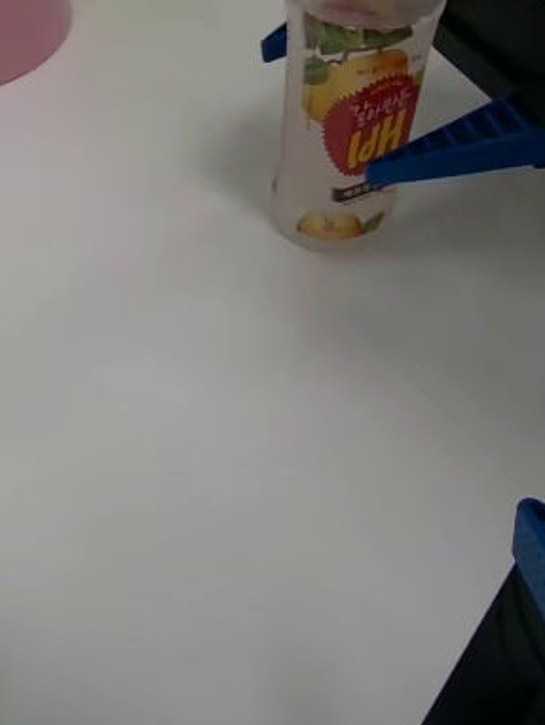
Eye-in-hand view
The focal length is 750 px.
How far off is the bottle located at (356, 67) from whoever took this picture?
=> 11.6 in
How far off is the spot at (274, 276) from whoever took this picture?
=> 15.3 in
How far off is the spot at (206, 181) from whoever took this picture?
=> 16.7 in
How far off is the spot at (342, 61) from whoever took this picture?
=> 11.6 in
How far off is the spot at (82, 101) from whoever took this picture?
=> 17.9 in
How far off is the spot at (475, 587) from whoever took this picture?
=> 11.8 in
